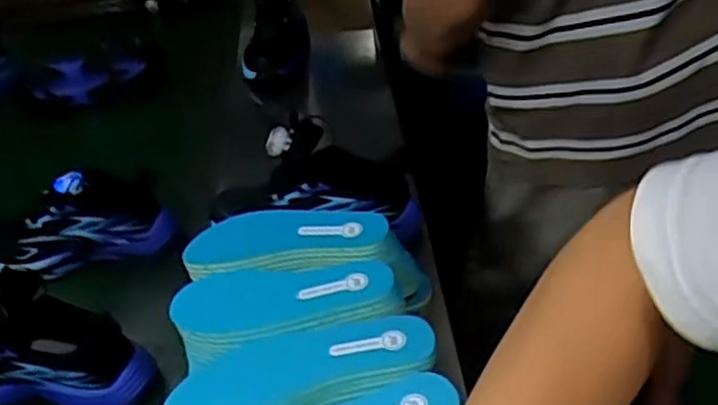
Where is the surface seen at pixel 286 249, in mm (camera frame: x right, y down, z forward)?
(-65, 43, 661)

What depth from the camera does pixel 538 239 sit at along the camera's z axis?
3.295 feet

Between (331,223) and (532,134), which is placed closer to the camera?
(331,223)

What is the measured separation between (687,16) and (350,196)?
0.413m

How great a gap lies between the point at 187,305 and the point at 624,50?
52.2 cm

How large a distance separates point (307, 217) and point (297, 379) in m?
0.172

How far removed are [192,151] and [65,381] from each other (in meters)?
0.547

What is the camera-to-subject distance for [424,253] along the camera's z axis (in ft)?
2.393

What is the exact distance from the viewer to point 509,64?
33.44 inches

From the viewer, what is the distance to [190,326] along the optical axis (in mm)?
610

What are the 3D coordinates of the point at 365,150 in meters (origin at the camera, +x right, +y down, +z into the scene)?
(0.010, -0.079, 1.096)

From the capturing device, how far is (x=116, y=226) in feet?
2.605

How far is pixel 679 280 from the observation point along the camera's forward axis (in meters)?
0.284

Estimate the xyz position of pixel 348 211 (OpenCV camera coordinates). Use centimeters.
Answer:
(-0.9, 0.8, 69.9)

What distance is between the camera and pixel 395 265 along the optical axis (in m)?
0.662

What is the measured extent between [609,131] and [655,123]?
52 millimetres

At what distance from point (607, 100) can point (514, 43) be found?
12.7 centimetres

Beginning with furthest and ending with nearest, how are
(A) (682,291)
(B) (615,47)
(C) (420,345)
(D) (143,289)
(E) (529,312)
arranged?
(D) (143,289) > (B) (615,47) > (C) (420,345) > (E) (529,312) > (A) (682,291)

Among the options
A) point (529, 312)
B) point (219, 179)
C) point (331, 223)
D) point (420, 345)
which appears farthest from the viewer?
point (219, 179)

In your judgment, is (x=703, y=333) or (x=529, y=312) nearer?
(x=703, y=333)

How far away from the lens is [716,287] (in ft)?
0.887

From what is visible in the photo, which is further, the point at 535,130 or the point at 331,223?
the point at 535,130

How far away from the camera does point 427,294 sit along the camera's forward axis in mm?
695
